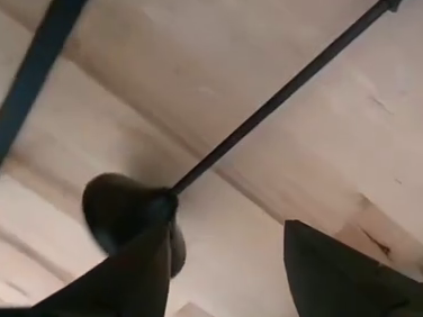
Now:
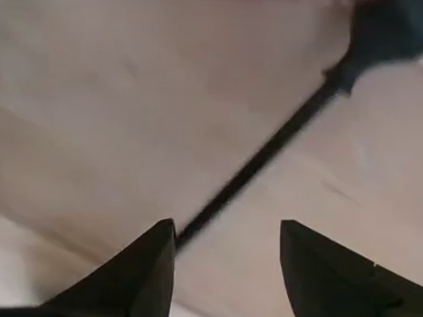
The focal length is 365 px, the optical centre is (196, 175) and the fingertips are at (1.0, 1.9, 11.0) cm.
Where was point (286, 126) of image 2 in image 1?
[344, 36]
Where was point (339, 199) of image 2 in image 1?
[375, 108]
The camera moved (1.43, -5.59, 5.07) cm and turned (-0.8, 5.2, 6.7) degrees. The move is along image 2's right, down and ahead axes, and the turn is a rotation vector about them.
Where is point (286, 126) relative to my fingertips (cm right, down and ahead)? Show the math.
Match in image 1: (344, 36)
Lens distortion: small
Corrected for the turn = (344, 36) rotated by (0.8, -5.2, -6.7) degrees = (291, 20)
Parallax in y = 20 - 126 = -106 px
Pixels from centre = 20 - 175 = -155 px
Depth = (focal length * move down - pixels from centre * move ahead) / parallax = (365 * (-5.59) - (-155) * 5.07) / (-106) = (-2040.35 - (-785.85)) / (-106) = -1254.5 / (-106) = 11.8 cm
Right of the camera = (x - centre x) * depth / focal length = (286 - 196) * 11.8 / 365 = 2.9 cm
Down from the camera = (y - centre y) * depth / focal length = (126 - 175) * 11.8 / 365 = -1.6 cm
From the fingertips = (right, down, depth) - fingertips = (2.9, -1.6, 11.8) - (1.0, 1.9, 11.0) = (1.9, -3.5, 0.8) cm
If I closed now, would that point be between the fingertips? no
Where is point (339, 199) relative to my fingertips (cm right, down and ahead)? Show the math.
Match in image 1: (375, 108)
Lens distortion: small
Corrected for the turn = (375, 108) rotated by (0.8, -5.2, -6.7) degrees = (327, 88)
Parallax in y = 88 - 199 = -111 px
Pixels from centre = 88 - 175 = -87 px
Depth = (focal length * move down - pixels from centre * move ahead) / parallax = (365 * (-5.59) - (-87) * 5.07) / (-111) = (-2040.35 - (-441.09)) / (-111) = -1599.26 / (-111) = 14.4 cm
Right of the camera = (x - centre x) * depth / focal length = (339 - 196) * 14.4 / 365 = 5.6 cm
Down from the camera = (y - centre y) * depth / focal length = (199 - 175) * 14.4 / 365 = 0.9 cm
From the fingertips = (right, down, depth) - fingertips = (5.6, 0.9, 14.4) - (1.0, 1.9, 11.0) = (4.6, -1.0, 3.4) cm
If I closed now, would that point be between the fingertips? no
